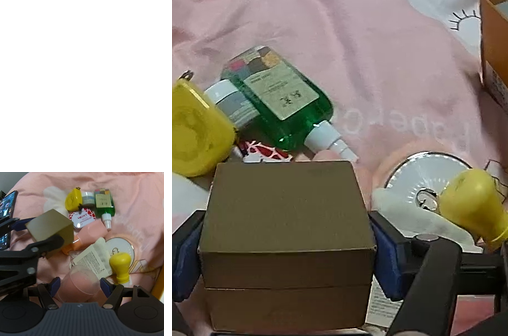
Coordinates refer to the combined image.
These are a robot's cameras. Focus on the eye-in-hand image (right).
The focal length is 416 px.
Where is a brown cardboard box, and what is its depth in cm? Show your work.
Pixel: (287, 212)
Edges: (199, 246), (374, 250)
Apparent size = sqrt((374 - 199)^2 + (250 - 246)^2) = 175 px
True size: about 5.4 cm
Distance = focal length * true size / apparent size = 416 * 5.4 / 175 = 12.8 cm
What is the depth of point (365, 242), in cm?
12.4
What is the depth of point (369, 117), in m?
0.304
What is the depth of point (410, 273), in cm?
10.2
